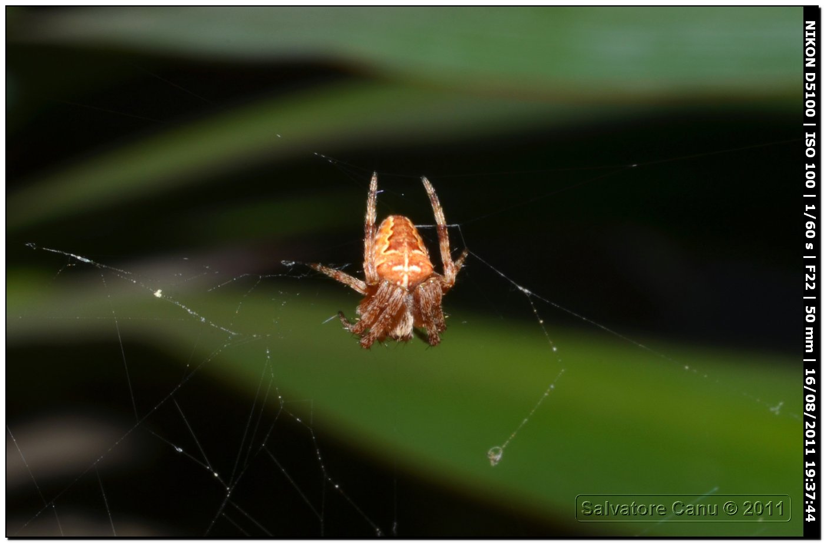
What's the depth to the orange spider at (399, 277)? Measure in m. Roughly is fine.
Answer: about 0.05m
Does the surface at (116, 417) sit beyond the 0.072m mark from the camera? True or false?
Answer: false
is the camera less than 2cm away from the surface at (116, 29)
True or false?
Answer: false
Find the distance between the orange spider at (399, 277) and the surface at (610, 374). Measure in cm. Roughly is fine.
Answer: about 2cm
